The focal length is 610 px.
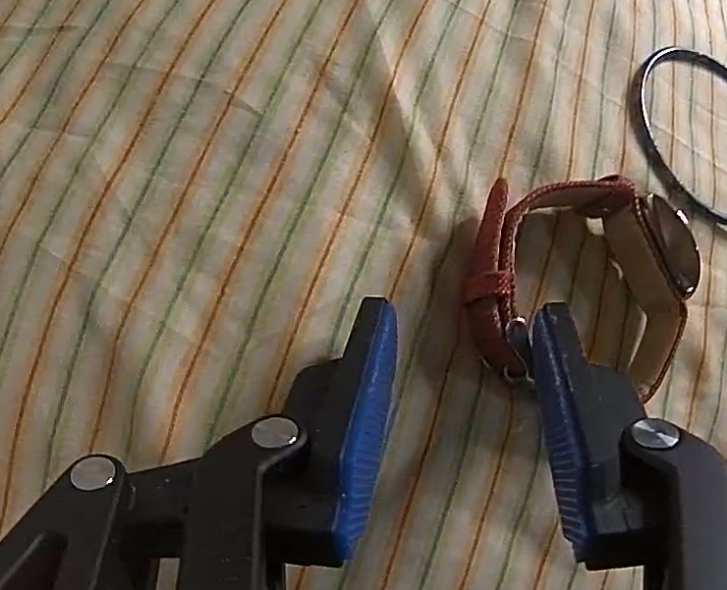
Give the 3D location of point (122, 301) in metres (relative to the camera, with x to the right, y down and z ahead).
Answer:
(-0.056, 0.004, 0.132)

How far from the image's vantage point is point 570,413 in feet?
0.274

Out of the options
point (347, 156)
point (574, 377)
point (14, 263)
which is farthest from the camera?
point (347, 156)

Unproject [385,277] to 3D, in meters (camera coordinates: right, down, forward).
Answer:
(0.005, -0.004, 0.146)

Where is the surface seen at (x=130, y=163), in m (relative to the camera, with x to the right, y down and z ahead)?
(-0.058, -0.030, 0.140)

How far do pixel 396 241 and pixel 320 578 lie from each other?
8.3 cm

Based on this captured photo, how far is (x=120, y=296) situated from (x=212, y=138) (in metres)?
0.046

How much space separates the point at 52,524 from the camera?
2.50 inches

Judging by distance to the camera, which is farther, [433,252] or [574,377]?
[433,252]

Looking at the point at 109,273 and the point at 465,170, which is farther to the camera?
the point at 465,170

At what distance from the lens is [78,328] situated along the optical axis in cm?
12.9

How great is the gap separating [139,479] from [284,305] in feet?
0.221

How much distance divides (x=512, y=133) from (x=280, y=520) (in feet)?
0.420

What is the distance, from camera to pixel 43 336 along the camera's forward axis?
0.127 metres

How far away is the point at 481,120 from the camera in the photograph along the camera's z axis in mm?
161

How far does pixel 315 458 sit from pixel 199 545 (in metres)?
0.022

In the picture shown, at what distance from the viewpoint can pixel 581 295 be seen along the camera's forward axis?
15.5 cm

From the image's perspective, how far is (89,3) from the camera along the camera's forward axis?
5.74 inches

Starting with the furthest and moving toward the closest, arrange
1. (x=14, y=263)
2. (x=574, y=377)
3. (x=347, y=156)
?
(x=347, y=156)
(x=14, y=263)
(x=574, y=377)

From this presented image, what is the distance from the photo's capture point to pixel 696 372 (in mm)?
156

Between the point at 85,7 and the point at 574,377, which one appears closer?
the point at 574,377

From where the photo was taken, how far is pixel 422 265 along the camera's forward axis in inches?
5.85

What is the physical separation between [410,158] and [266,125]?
0.125ft
